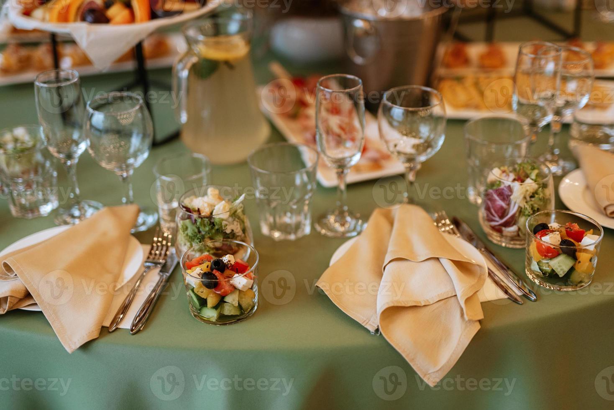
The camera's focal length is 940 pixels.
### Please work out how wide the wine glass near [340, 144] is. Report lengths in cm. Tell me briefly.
Probably around 5.6 cm.

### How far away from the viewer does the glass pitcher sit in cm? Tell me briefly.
Its depth is about 132.1 cm.

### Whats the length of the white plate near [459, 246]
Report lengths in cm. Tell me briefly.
That's around 21.1 cm.

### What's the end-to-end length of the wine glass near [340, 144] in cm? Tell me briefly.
My estimate is 20.1 cm.

